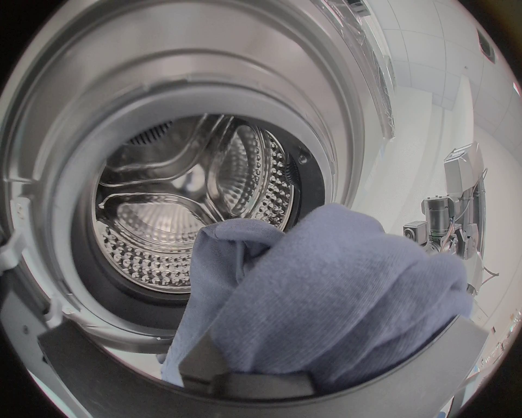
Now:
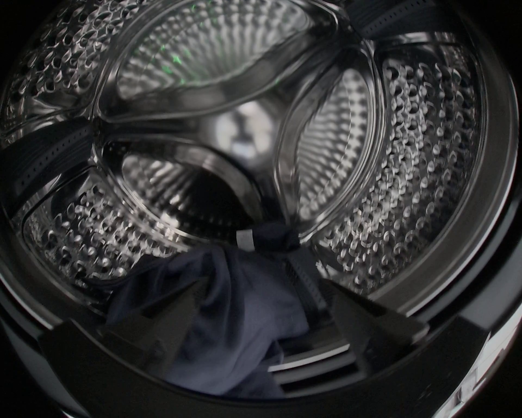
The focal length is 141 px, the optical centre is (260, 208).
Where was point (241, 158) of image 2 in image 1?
[189, 193]
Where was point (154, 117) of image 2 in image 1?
[137, 182]
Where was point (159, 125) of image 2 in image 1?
[141, 186]
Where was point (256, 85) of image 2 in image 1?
[188, 159]
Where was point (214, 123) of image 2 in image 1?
[172, 180]
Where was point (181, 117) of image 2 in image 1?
[154, 180]
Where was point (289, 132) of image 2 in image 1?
[209, 176]
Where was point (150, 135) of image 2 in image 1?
[136, 192]
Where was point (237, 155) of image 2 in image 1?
[187, 193]
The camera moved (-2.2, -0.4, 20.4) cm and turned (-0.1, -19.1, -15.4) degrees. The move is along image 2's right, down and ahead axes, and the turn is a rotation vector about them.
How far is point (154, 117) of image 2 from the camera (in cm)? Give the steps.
Match in image 1: (137, 182)
Lens distortion: too large to triangulate
Depth ≈ 13.9 cm
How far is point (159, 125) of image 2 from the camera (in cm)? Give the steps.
Match in image 1: (141, 186)
Lens distortion: too large to triangulate
Depth ≈ 14.7 cm
